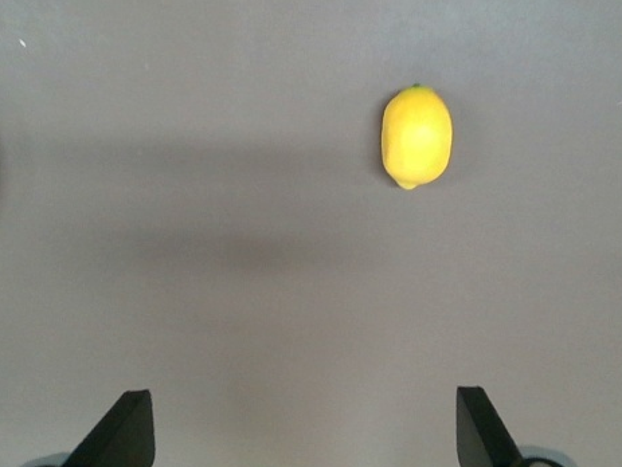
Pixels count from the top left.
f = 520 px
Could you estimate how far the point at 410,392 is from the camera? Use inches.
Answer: about 22.5 in
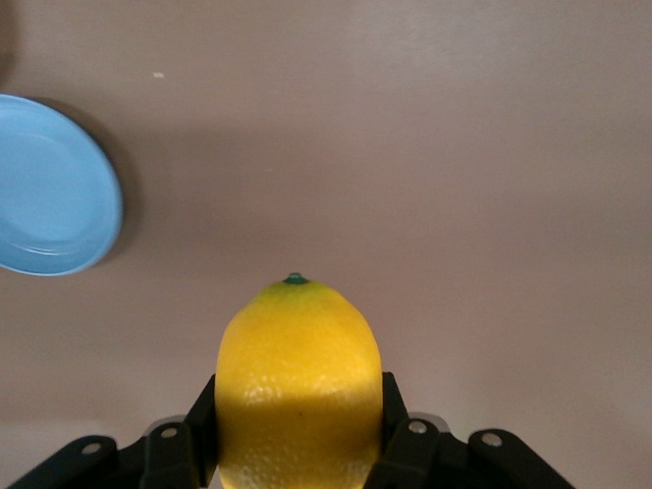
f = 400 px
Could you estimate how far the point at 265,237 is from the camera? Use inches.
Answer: about 18.7 in
